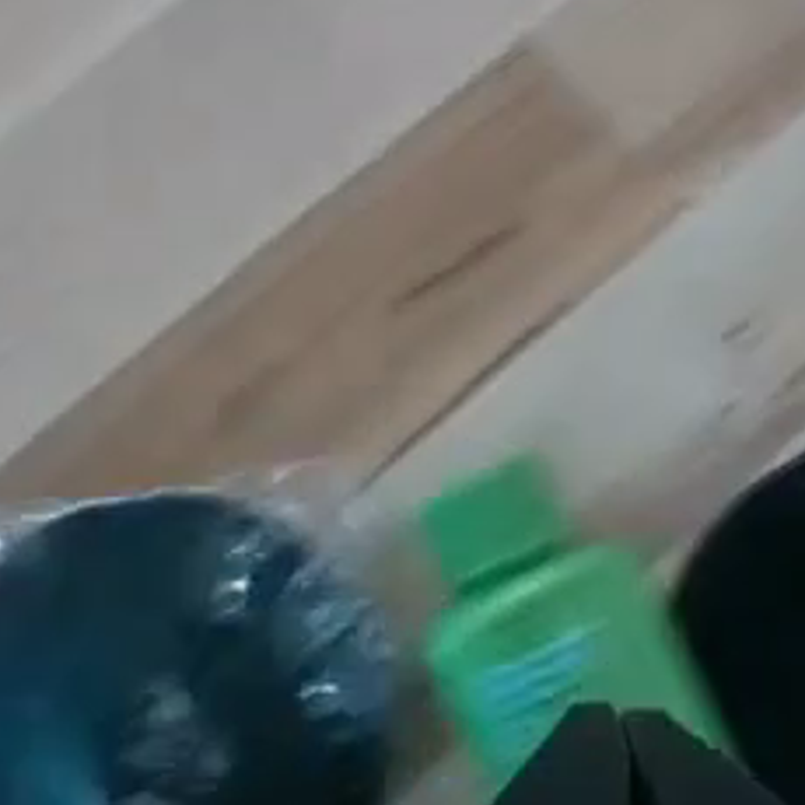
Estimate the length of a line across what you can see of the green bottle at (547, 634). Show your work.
Real span ≈ 3.9 cm
Opposite edges: (438, 685), (657, 585)
Span in pixels = √((657 - 438)² + (685 - 585)²) = 241 px
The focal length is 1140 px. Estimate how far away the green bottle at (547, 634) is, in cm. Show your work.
Depth = focal length · real span / span in pixels = 1140 · 3.9 / 241 = 18.4 cm
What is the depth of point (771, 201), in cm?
21.0
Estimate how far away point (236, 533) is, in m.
0.19
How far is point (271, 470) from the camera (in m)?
0.20
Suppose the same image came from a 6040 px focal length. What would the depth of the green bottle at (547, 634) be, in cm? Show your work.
Depth = focal length · real span / span in pixels = 6040 · 3.9 / 241 = 97.7 cm
